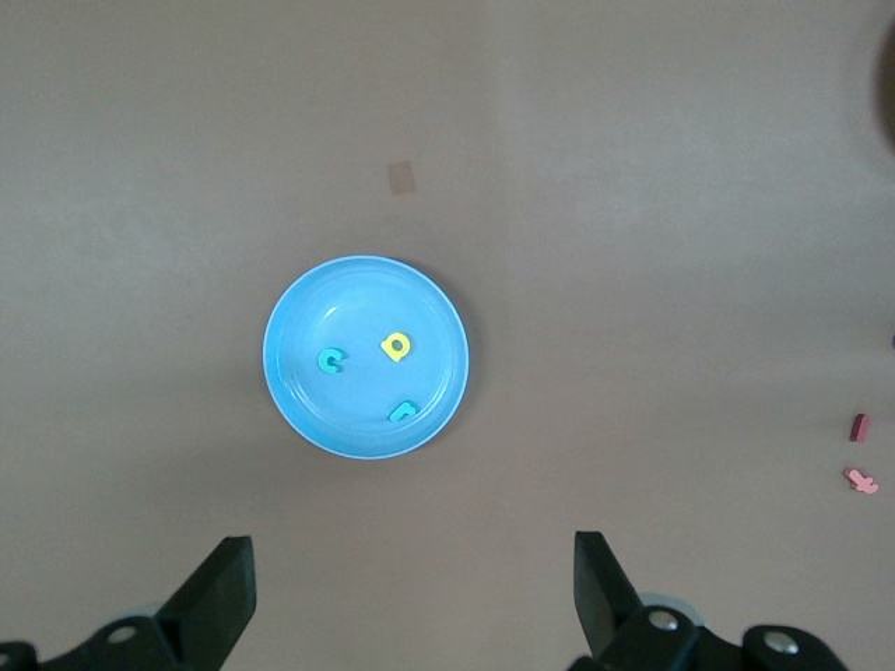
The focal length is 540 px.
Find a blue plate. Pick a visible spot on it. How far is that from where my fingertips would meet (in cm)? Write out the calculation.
Where the fingertips would meet: pixel (417, 546), depth ≈ 16.4 cm
Blue plate: pixel (365, 338), depth ≈ 53.4 cm
Ahead = object depth − fingertip depth = 53.4 − 16.4 = 37.0 cm
Right of the fingertips ≈ -7.4 cm
Down from the fingertips ≈ -6.5 cm
Straight-line distance = √(ahead² + right² + down²) = √(37.0² + (-7.4)² + (-6.5)²) = 38.3 cm
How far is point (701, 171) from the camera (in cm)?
50.8
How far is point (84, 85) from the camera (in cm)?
50.9
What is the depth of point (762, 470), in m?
0.550
